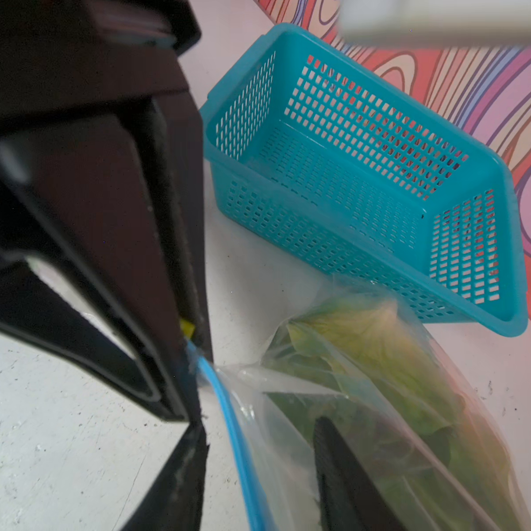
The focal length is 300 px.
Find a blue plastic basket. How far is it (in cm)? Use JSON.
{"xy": [354, 151], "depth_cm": 45.3}
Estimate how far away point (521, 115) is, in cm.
39.8
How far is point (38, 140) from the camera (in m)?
0.05
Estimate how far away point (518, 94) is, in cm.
39.2
